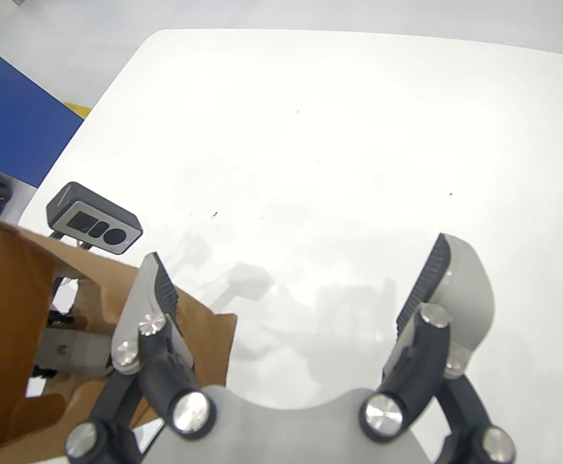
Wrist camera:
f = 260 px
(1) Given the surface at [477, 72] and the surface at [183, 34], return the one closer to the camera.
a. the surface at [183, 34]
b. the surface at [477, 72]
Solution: b
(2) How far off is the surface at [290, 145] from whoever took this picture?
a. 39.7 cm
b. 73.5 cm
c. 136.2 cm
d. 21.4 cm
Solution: a
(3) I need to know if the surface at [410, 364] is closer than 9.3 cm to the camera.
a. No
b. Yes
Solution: b
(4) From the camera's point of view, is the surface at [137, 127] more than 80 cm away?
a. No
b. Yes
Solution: a
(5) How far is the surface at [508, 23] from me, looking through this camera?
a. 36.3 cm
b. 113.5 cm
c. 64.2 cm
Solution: b
